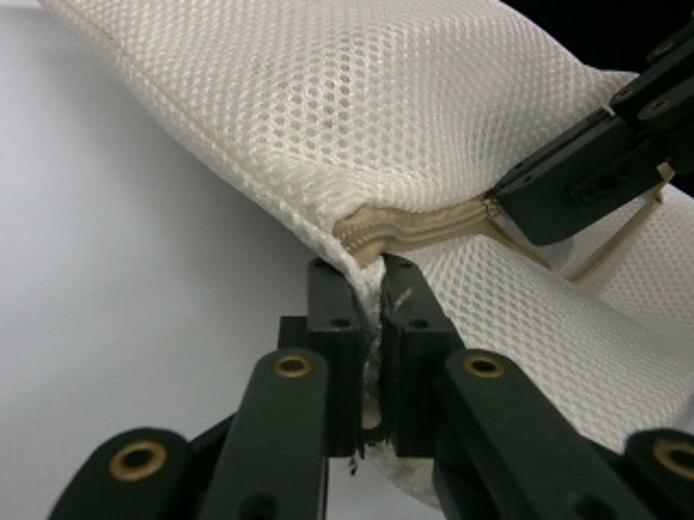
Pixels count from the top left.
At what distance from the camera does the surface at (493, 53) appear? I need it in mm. 174 mm
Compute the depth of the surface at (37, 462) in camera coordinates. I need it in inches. 4.9 in
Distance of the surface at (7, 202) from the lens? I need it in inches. 6.9 in
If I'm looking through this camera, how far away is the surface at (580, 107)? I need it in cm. 19.0 cm
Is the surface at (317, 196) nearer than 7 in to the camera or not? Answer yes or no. yes
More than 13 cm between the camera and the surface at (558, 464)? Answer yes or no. no
